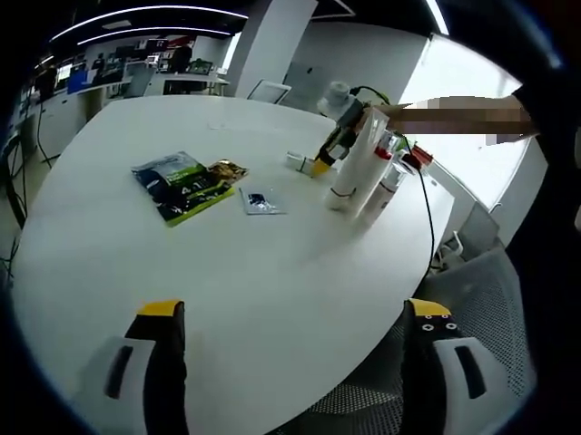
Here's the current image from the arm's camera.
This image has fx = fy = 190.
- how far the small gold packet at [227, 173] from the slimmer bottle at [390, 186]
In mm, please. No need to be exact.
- 280 millimeters.
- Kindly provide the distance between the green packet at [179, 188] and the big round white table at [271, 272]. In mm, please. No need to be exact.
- 179 millimeters.
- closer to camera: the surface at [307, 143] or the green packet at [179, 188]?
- The green packet at [179, 188].
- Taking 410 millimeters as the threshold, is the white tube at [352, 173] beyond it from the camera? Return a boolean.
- False
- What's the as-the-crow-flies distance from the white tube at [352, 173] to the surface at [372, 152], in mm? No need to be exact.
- 51 millimeters.
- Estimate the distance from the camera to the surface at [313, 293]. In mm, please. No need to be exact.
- 201 millimeters.
